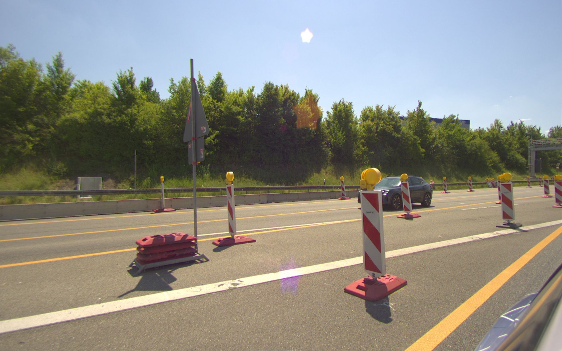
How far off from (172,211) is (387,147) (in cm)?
3555

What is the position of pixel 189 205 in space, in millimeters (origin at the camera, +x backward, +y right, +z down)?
(-14296, -4299, 1598)

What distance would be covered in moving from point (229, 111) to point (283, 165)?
8.01 metres

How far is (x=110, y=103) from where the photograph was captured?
25878mm

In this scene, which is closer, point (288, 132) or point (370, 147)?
point (288, 132)

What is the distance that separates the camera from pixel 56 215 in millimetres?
11212

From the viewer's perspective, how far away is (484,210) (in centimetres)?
1194

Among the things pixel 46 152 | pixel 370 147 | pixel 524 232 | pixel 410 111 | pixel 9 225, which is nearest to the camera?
pixel 524 232

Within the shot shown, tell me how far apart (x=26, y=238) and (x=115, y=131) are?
19342 mm

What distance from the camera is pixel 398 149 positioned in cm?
4171

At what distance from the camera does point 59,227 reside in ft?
28.8

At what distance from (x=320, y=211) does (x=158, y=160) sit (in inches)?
746

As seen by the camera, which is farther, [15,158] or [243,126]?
[243,126]

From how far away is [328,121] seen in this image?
41428mm

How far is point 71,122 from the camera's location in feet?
79.3

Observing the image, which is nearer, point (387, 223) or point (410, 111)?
point (387, 223)

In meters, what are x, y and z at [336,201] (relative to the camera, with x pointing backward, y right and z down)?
(-17.08, 3.50, 1.67)

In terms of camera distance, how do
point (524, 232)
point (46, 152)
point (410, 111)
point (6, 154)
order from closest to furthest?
1. point (524, 232)
2. point (6, 154)
3. point (46, 152)
4. point (410, 111)

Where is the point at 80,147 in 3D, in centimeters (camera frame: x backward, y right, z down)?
(-2391, -1622, -192)

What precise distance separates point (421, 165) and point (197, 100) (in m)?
44.3

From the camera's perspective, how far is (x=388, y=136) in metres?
41.6

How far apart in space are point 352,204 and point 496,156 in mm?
53098

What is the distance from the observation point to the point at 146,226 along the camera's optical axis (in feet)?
29.8
